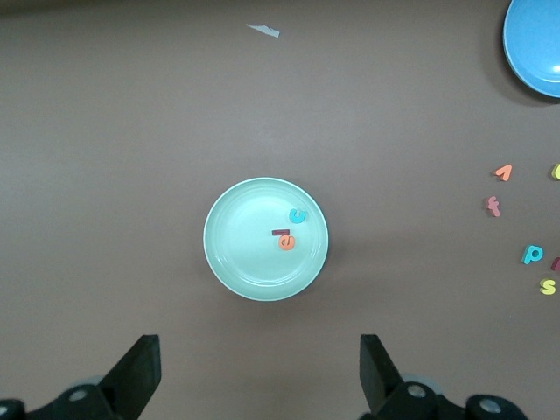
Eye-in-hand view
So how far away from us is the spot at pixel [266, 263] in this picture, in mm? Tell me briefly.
Measured from the camera, the spot at pixel [266, 263] is 556 mm away.
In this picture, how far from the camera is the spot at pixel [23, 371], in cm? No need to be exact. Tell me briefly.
The spot at pixel [23, 371] is at a depth of 60 cm.
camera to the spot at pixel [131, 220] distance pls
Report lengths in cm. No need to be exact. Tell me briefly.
The camera is separated from the spot at pixel [131, 220] by 57 cm.
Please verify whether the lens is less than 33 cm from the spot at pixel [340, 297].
No
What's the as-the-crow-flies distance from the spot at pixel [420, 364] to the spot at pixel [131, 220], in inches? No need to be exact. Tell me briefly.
The spot at pixel [420, 364] and the spot at pixel [131, 220] are 21 in apart.
